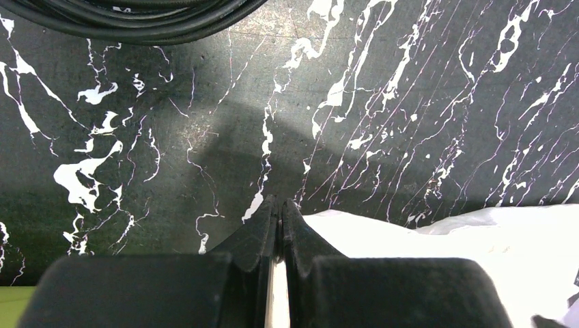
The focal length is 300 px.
Prompt: Tell me the distance from the viewpoint to pixel 497,199. Give it in centimetres.
Response: About 34.5 cm.

Prompt: farther from camera: pixel 455,96 or pixel 216,72?
Response: Pixel 455,96.

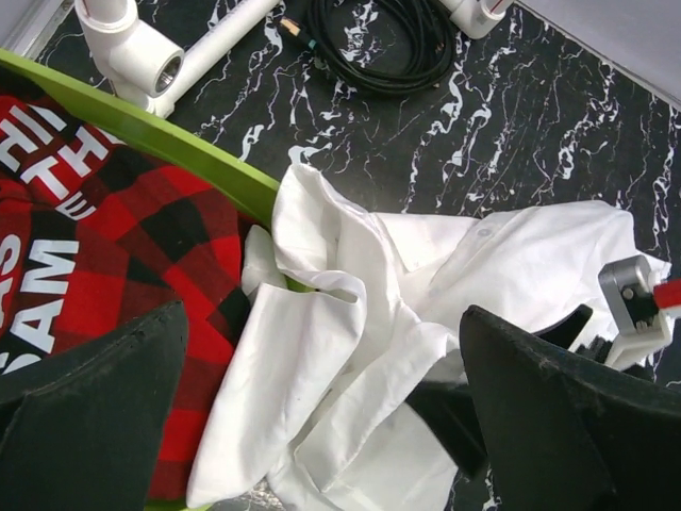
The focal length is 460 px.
Prompt: Tell me the distance from the viewpoint to pixel 534,328. Give it in centimetres.
Response: About 41.3 cm.

Prompt: farther from camera: pixel 466,197 or pixel 509,355?
Response: Pixel 466,197.

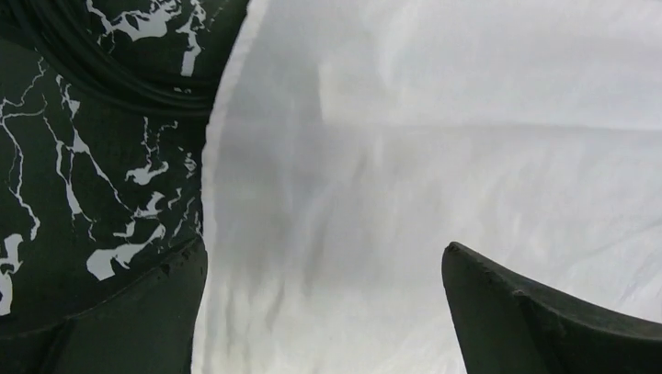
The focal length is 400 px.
Prompt: Tell me the distance from the viewpoint to pixel 73,59. Give it in centimetres.
Response: About 17.9 cm.

Prompt: farther from camera: pixel 33,34 or pixel 226,277?
Response: Pixel 226,277.

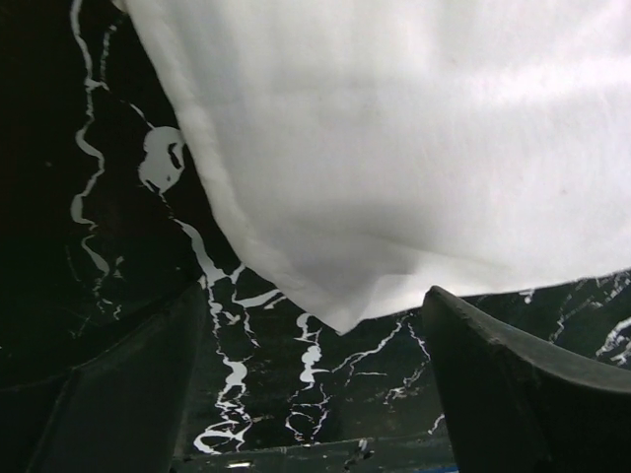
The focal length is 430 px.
Prompt: Tell me the distance from the viewpoint to pixel 581,309. Give it in centimetres.
Response: About 20.4 cm.

Prompt: farther from camera: pixel 188,283 or pixel 173,412?
Response: Pixel 188,283.

